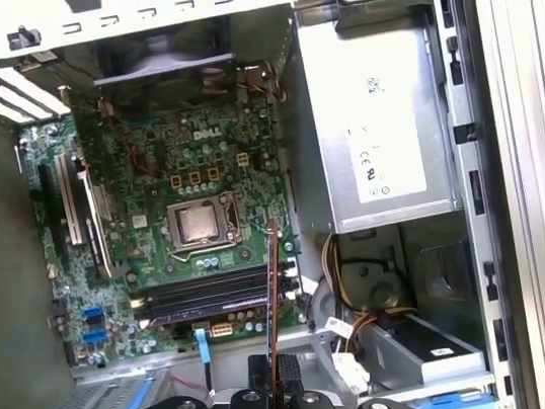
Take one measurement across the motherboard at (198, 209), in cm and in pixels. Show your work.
Actual size ~ 24.5 cm
Edges: (41, 237), (286, 194)
Size in the image = sqrt((286 - 41)**2 + (237 - 194)**2) = 249 px
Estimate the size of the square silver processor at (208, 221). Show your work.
Actual size ~ 6.7 cm
Edges: (169, 230), (237, 216)
Size in the image = sqrt((237 - 169)**2 + (230 - 216)**2) = 69 px
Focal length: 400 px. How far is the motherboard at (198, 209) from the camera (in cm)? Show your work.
Depth = focal length * actual size / size in the image = 400 * 24.5 / 249 = 39.4 cm
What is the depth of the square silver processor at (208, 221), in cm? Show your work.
Depth = focal length * actual size / size in the image = 400 * 6.7 / 69 = 38.8 cm
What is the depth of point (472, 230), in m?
0.240
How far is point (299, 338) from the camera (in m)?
0.404
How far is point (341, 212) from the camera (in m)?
0.249
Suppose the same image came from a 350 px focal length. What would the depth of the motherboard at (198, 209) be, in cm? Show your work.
Depth = focal length * actual size / size in the image = 350 * 24.5 / 249 = 34.4 cm
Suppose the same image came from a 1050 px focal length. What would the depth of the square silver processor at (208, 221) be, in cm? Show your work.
Depth = focal length * actual size / size in the image = 1050 * 6.7 / 69 = 102.0 cm
